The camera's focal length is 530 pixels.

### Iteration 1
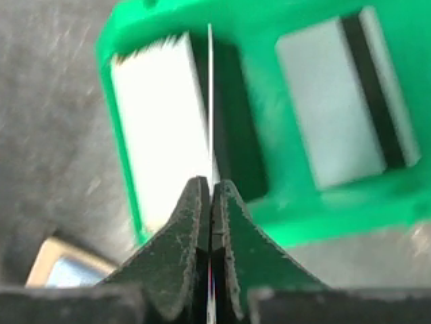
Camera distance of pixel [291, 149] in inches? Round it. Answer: around 12 in
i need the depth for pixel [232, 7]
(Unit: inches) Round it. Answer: around 10 in

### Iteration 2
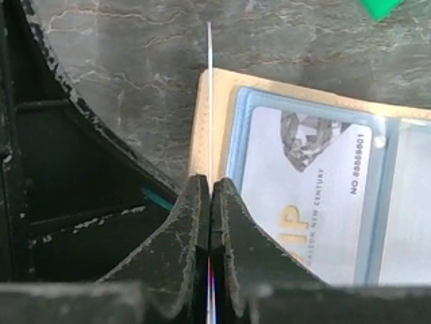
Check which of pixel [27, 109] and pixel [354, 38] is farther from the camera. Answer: pixel [354, 38]
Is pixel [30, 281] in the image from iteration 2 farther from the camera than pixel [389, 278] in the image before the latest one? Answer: no
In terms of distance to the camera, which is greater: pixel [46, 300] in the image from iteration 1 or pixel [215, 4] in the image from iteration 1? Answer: pixel [215, 4] in the image from iteration 1
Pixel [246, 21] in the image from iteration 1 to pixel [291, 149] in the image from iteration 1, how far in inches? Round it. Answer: around 3 in
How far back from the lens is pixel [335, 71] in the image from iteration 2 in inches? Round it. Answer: around 9 in
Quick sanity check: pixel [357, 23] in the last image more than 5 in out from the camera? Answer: yes
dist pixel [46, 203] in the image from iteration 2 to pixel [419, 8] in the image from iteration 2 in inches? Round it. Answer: around 7 in
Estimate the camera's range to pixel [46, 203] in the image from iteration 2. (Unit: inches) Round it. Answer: around 6 in
